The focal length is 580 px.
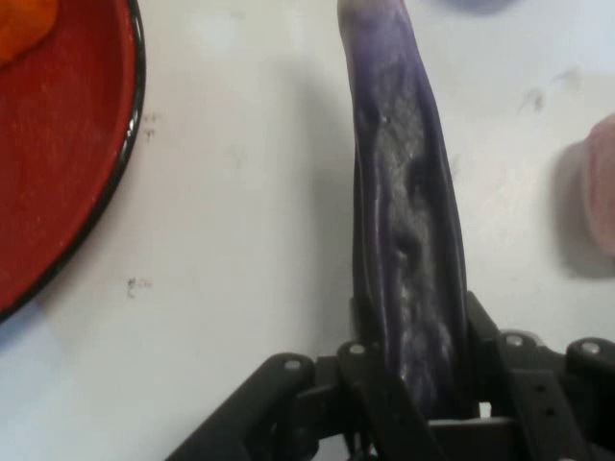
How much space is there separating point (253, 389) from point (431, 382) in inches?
2.08

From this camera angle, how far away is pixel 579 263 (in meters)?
0.257

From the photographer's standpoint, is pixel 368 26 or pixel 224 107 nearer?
pixel 368 26

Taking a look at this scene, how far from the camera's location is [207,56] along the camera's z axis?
0.274m

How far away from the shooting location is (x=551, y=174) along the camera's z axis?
0.265 m

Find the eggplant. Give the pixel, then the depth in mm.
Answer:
(408, 212), 169 mm

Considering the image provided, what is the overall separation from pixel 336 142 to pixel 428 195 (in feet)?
0.334

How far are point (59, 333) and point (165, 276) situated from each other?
0.050 m

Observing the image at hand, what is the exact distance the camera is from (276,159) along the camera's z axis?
0.264 m

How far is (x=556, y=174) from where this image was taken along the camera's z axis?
0.265 m

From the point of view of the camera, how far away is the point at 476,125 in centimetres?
26.9

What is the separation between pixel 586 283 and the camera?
0.256m

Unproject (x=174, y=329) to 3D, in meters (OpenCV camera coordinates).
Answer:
(-0.057, 0.043, 0.249)

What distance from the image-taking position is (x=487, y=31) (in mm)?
278

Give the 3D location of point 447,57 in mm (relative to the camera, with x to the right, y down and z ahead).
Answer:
(66, -82, 276)

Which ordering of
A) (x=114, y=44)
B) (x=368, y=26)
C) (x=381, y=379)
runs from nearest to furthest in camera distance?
(x=381, y=379)
(x=368, y=26)
(x=114, y=44)

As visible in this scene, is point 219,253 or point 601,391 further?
point 219,253

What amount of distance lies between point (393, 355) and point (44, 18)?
222mm
